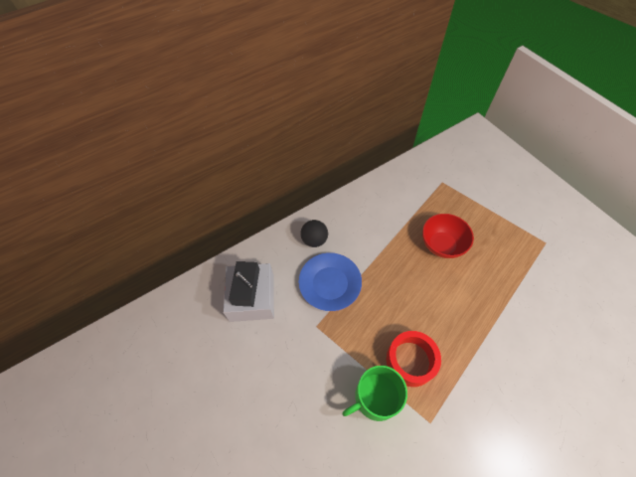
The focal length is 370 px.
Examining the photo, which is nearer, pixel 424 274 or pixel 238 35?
pixel 238 35

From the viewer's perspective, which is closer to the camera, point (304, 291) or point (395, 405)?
point (395, 405)

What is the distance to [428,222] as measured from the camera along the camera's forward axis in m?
0.89

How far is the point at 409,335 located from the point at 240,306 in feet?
1.15

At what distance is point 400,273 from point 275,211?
1.889 feet

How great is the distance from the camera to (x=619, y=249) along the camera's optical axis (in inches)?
35.10

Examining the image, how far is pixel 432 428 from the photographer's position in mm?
709

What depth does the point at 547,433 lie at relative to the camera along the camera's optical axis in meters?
0.70

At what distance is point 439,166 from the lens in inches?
40.54

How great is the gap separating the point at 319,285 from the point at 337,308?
2.83 inches

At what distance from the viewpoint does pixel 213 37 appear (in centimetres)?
72.3

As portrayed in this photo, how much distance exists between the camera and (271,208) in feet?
4.17

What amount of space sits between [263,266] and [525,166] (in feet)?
2.51

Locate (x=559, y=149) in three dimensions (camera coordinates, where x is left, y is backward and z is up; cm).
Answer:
(-67.9, -104.3, 25.0)

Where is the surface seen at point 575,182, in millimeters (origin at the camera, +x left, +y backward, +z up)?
(-729, -1051, 159)

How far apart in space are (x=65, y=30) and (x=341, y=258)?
2.152 ft

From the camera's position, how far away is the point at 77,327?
45.39 inches

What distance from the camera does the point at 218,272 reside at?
88.0cm

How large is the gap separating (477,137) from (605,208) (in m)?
0.39

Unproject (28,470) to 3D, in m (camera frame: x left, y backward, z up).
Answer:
(0.535, -0.687, -0.429)
